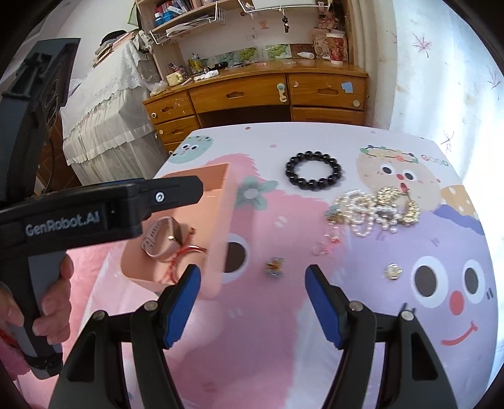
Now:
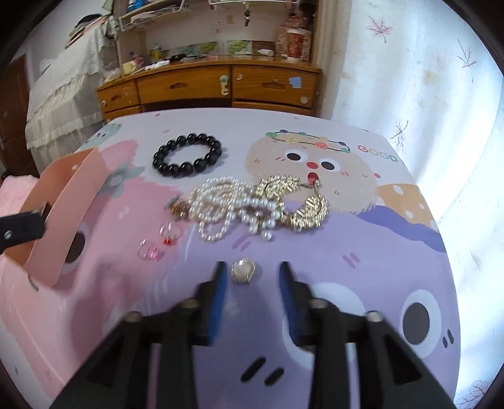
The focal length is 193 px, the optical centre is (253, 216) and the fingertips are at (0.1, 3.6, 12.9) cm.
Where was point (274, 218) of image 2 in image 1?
[395, 218]
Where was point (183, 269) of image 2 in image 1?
[352, 258]
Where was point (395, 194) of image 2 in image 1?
[451, 194]
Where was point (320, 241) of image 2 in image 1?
[419, 231]
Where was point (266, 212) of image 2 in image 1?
[390, 214]
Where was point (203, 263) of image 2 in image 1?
[363, 252]
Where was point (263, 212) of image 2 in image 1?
[388, 215]
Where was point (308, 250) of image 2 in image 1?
[414, 237]
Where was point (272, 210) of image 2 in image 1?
[394, 213]
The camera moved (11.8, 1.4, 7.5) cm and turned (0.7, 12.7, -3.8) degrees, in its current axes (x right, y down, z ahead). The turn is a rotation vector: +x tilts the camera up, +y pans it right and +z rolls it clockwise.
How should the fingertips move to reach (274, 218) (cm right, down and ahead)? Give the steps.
Same point in image 1: (395, 218)
Lens distortion: too large to triangulate
Estimated depth ≈ 16.1 cm
Right of the camera = (x - centre x) * depth / focal length = (274 - 253) * 16.1 / 193 = 1.8 cm
Down from the camera = (y - centre y) * depth / focal length = (218 - 216) * 16.1 / 193 = 0.2 cm
From the fingertips = (right, down, depth) - fingertips = (1.8, 0.2, 16.1) - (0.1, 3.6, 12.9) = (1.7, -3.4, 3.2) cm
Between the fingers? no
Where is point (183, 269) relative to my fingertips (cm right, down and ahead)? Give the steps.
Same point in image 1: (352, 258)
Lens distortion: too large to triangulate
Estimated depth ≈ 13.9 cm
Right of the camera ≈ -5.4 cm
Down from the camera ≈ 4.1 cm
From the fingertips = (right, down, depth) - fingertips = (-5.4, 4.1, 13.9) - (0.1, 3.6, 12.9) = (-5.5, 0.5, 1.0) cm
Between the fingers? no
